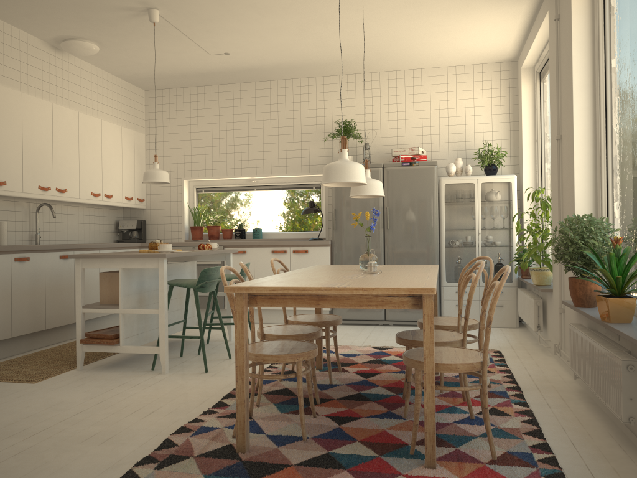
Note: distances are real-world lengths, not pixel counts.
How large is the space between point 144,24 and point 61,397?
3281mm

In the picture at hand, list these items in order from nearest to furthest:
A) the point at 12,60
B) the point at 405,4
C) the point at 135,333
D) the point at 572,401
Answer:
the point at 572,401
the point at 135,333
the point at 405,4
the point at 12,60

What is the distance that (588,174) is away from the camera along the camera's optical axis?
3.60 m

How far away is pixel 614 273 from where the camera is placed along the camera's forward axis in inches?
104

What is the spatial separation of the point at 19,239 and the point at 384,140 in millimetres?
4016

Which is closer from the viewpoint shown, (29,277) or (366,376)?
(366,376)

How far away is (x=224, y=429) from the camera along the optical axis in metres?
2.71

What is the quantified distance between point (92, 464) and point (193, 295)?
2.87 meters

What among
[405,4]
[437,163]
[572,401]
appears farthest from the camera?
[437,163]

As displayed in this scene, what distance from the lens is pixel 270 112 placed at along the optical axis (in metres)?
6.76

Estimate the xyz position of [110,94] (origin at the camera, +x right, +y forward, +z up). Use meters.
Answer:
(-2.41, 6.39, 1.63)

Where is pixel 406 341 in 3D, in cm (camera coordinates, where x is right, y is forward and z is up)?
(46, 291, -56)

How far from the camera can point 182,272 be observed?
16.4 feet

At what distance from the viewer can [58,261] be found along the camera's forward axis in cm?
514

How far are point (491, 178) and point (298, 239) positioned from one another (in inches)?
91.5

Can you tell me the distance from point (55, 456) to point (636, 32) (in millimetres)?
3576

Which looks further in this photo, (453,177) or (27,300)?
(453,177)

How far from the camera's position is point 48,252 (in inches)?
198

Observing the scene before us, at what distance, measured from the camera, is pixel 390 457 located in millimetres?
2390

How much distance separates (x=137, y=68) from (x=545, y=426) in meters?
5.48

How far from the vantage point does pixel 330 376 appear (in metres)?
3.56

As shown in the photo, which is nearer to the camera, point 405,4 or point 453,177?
point 405,4

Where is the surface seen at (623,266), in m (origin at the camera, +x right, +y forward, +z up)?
(1.53, 2.77, -0.16)
